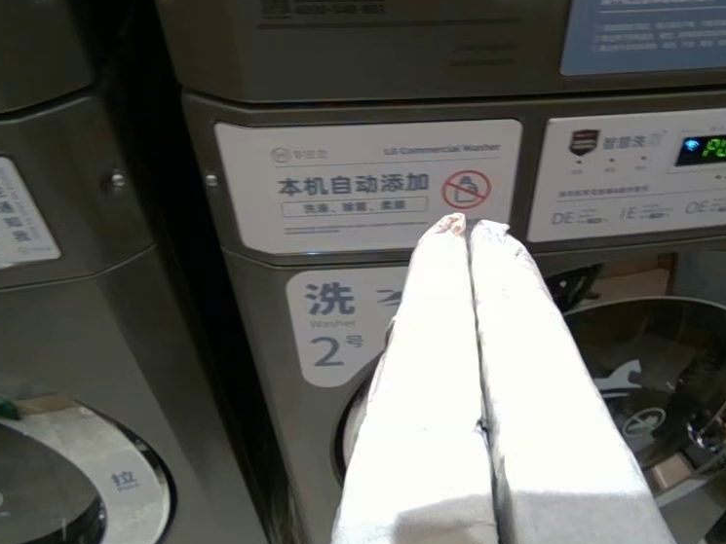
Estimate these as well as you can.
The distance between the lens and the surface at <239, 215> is 46.0 cm.
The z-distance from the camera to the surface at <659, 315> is 58.4 cm.
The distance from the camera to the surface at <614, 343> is 61.0 cm.
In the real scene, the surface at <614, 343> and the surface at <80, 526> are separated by 63.3 cm, point to point.
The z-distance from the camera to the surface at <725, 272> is 53.8 cm.
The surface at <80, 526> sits 75.8 cm from the camera.
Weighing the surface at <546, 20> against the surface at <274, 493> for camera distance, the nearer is the surface at <546, 20>.
